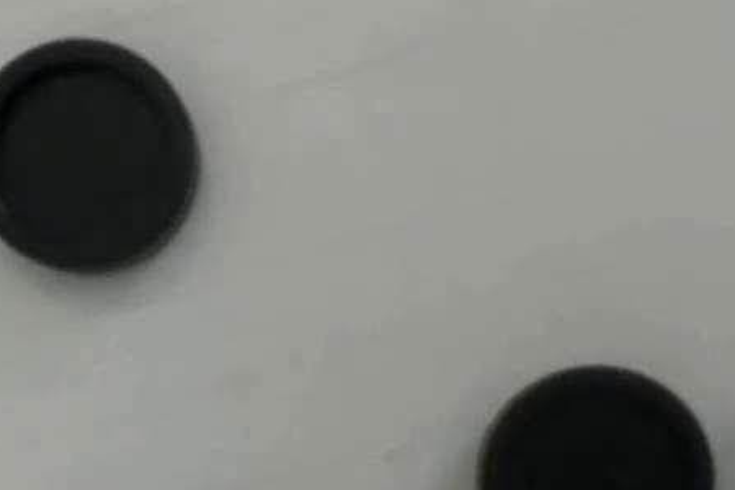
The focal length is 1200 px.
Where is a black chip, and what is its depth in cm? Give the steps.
Location: (596, 484)
Edge pixels: (481, 481), (712, 481)
Size in pixels = 712 - 481 = 231 px
Physical size ~ 3.0 cm
Distance = focal length * physical size / size in pixels = 1200 * 3.0 / 231 = 15.6 cm
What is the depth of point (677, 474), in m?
0.157
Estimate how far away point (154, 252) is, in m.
0.163
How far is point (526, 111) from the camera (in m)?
0.162
